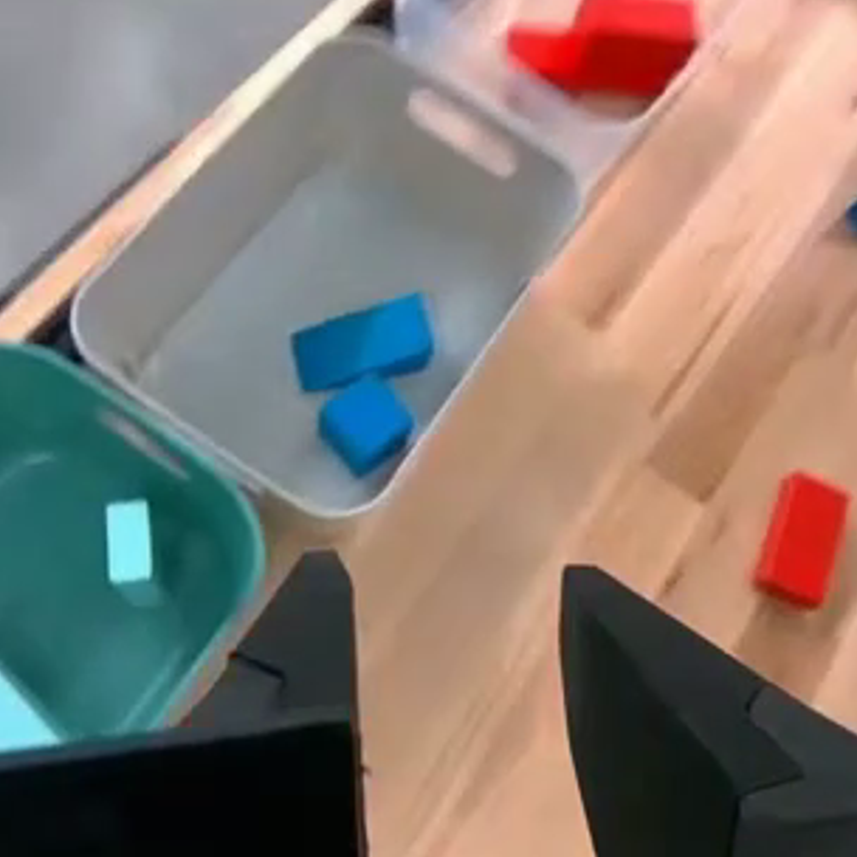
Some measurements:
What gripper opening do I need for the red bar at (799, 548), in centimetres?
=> 3.4 cm
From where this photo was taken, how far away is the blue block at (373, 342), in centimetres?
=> 42.3 cm
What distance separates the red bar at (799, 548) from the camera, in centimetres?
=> 43.2 cm
